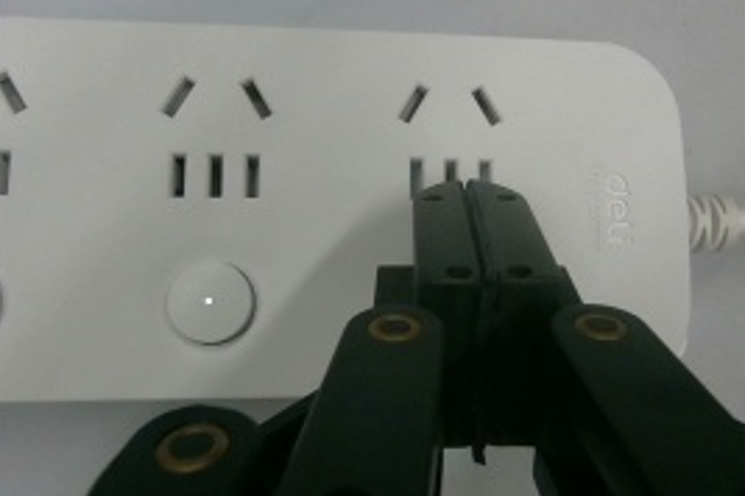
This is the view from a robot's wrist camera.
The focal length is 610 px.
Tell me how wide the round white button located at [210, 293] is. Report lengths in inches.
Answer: Maybe 0.6in.
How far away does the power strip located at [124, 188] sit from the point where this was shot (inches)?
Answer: Roughly 4.1in.
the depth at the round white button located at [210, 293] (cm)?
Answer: Looks like 10.5cm.
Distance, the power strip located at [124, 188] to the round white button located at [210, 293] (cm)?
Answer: ~2.4cm
